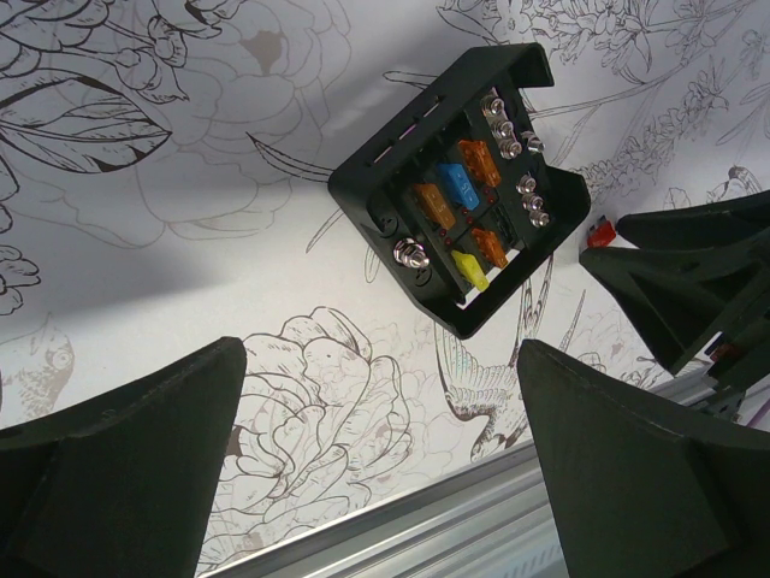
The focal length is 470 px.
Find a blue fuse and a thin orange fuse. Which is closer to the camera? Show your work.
Blue fuse: at (452, 174), depth ≈ 16.7 cm
Thin orange fuse: at (487, 241), depth ≈ 18.9 cm
Comparison: 16.7 < 18.9
Closer: blue fuse
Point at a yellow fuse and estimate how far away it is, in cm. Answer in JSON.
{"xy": [466, 264], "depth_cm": 18.7}
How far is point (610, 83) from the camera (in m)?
0.239
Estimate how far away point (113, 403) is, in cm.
9.0
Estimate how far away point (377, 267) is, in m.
0.206
